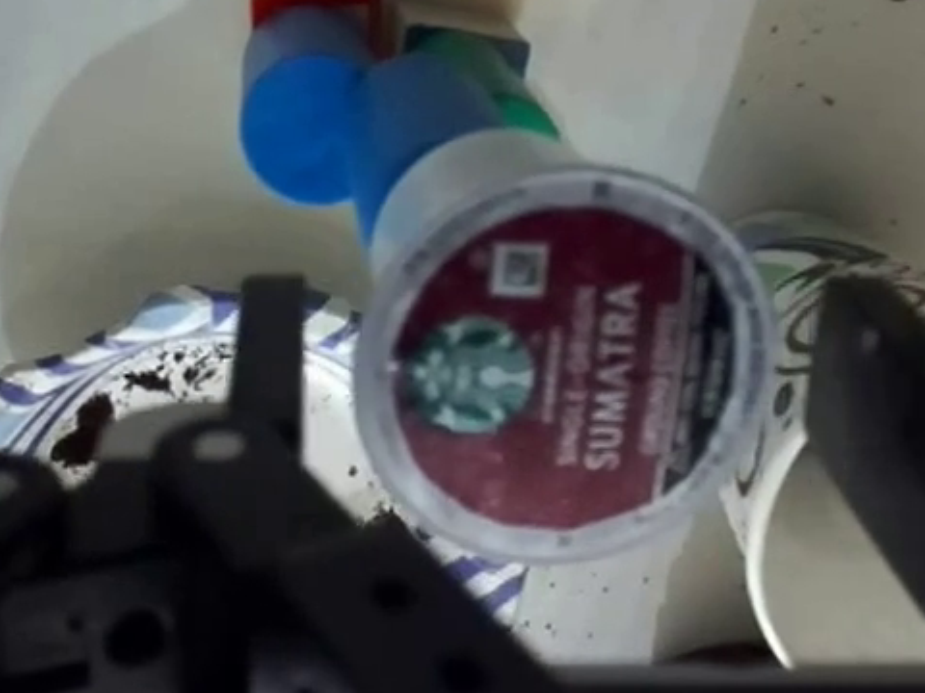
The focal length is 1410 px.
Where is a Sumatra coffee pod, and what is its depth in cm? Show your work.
Pixel: (565, 326)
Opposite edges: (369, 328), (766, 372)
Size in the image = √((766 - 369)² + (372 - 328)²) = 399 px
True size ≈ 4.9 cm
Distance from the camera = focal length × true size / size in the image = 1410 × 4.9 / 399 = 17.3 cm
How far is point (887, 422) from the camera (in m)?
0.147
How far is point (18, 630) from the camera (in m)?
0.109
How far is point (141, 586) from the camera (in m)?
0.115
